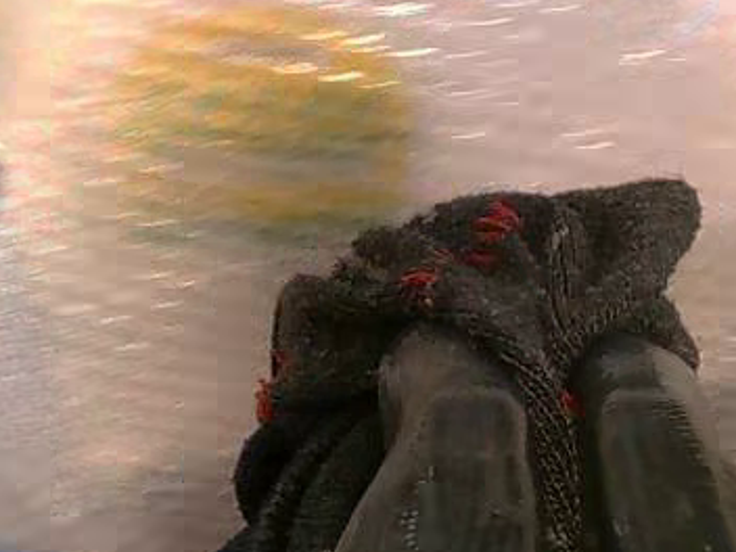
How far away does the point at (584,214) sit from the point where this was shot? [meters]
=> 0.106 meters, roughly.
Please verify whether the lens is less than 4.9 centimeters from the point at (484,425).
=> No.
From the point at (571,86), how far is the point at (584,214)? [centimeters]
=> I get 11.4 centimeters.
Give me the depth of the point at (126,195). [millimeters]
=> That's 222 millimeters.
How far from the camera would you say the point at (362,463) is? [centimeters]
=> The depth is 10.1 centimeters.
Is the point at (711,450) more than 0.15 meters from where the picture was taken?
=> No.
